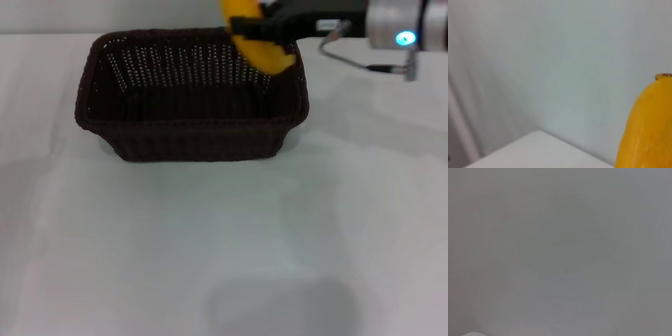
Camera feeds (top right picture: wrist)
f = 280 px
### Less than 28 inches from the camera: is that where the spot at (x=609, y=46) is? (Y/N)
Y.

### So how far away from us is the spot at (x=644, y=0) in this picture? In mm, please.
312

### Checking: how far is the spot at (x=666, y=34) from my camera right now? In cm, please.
30.7

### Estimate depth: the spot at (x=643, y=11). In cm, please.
31.9

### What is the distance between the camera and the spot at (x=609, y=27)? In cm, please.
37.0

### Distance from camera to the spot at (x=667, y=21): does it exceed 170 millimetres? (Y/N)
Y.

